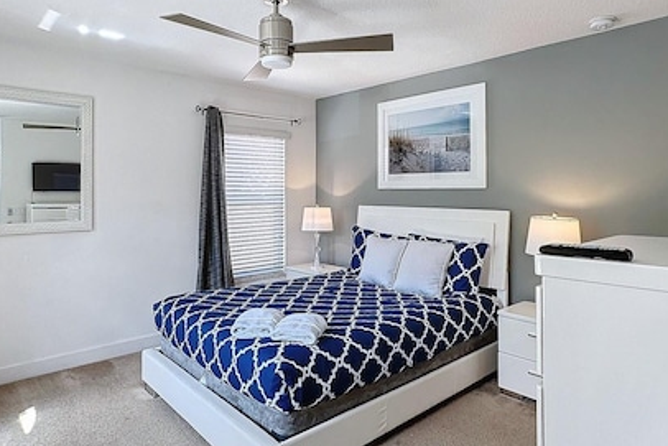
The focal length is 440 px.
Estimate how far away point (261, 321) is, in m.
2.559
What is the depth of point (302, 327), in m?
2.418
